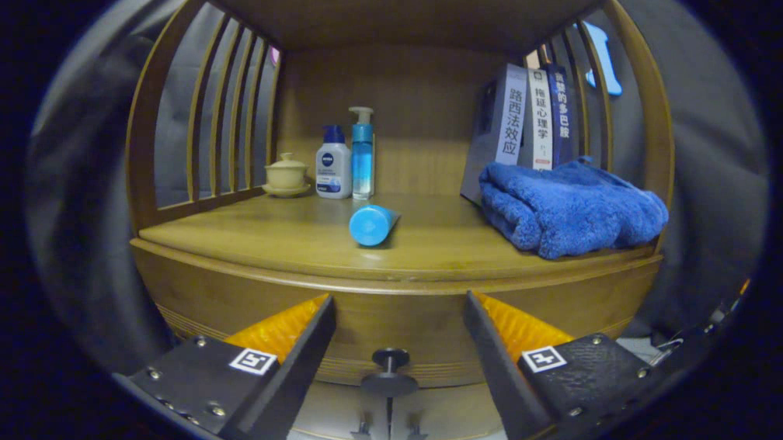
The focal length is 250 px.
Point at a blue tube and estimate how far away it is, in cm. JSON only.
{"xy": [373, 223], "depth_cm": 19.6}
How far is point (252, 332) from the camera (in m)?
0.087
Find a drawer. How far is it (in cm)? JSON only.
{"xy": [398, 340], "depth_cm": 15.0}
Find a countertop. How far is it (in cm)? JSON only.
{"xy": [273, 239], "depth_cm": 20.0}
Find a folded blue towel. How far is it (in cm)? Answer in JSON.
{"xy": [569, 208], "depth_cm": 16.2}
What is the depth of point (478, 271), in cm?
16.0
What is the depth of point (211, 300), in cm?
14.6
